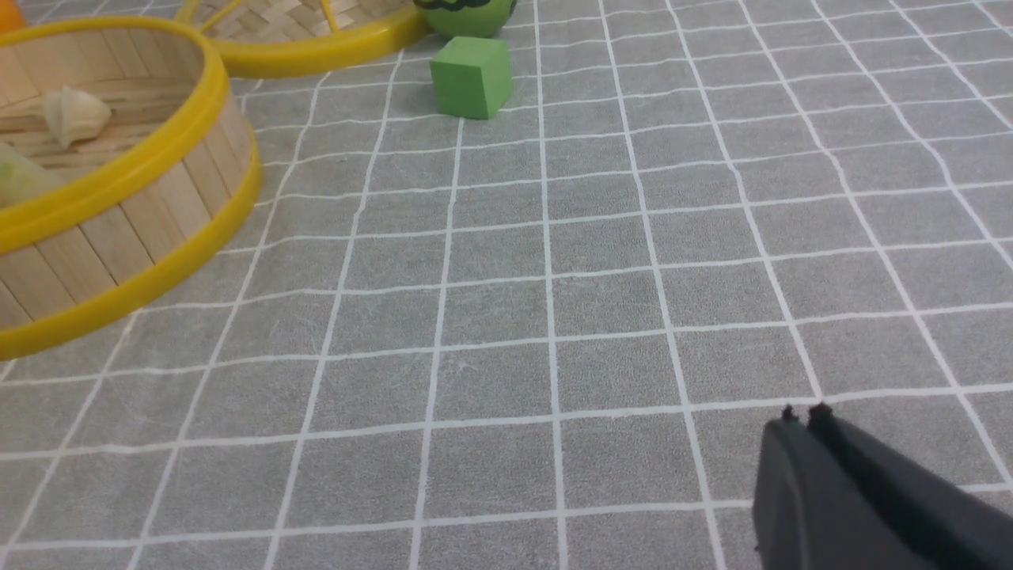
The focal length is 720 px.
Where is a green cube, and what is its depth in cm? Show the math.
Location: (469, 66)
Edges: (471, 37), (471, 118)
Apparent size = 118 - 37 = 81 px
Real size ≈ 4.9 cm
Distance from the camera = focal length · real size / apparent size = 720 · 4.9 / 81 = 43.6 cm
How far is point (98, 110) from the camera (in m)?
0.418
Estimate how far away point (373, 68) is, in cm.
51.1
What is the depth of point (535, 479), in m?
0.256
